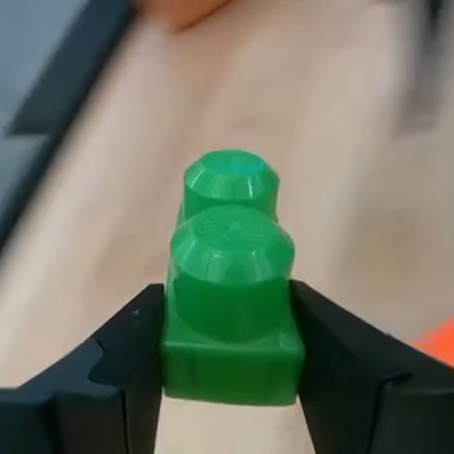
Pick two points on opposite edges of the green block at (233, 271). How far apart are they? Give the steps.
Physical span: about 6.2 cm
Edge pixels: (233, 150), (233, 404)
Span in the image = 404 - 150 = 254 px
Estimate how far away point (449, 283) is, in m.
0.23
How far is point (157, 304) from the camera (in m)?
0.09
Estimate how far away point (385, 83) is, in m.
0.32
